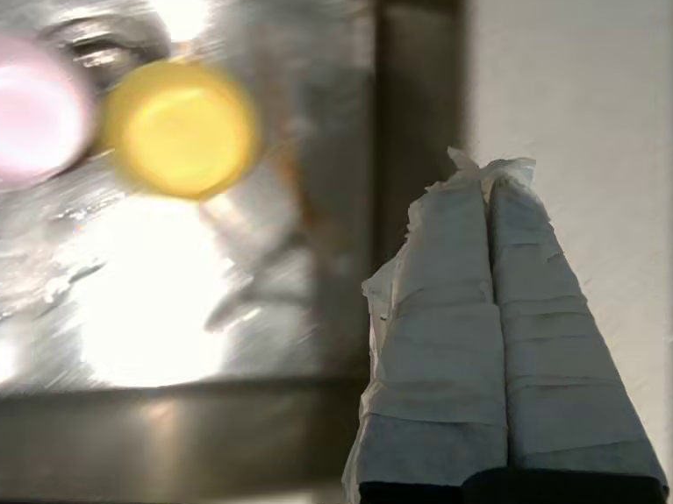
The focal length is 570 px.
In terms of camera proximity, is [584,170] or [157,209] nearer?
[584,170]

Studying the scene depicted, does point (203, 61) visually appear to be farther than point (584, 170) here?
Yes

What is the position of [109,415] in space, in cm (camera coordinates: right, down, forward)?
(-18.8, 13.7, 51.4)

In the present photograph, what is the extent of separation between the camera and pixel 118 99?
493 millimetres

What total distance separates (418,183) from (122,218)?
10.46 inches

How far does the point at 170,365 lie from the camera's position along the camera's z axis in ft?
1.746

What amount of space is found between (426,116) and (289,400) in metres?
0.285

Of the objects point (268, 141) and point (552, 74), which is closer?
point (552, 74)

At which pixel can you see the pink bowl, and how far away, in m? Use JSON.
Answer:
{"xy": [3, 107], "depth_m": 0.505}

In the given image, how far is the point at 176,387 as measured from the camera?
20.93 inches

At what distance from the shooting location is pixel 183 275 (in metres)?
0.536

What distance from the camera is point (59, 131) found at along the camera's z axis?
50.9 centimetres

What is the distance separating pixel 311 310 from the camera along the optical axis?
54.7 cm

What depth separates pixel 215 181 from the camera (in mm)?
518

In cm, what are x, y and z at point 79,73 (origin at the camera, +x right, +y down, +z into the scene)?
(-21.5, -15.2, 50.9)

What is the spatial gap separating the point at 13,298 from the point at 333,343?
0.271m

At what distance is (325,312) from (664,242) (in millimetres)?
307

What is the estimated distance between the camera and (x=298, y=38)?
54.5 cm
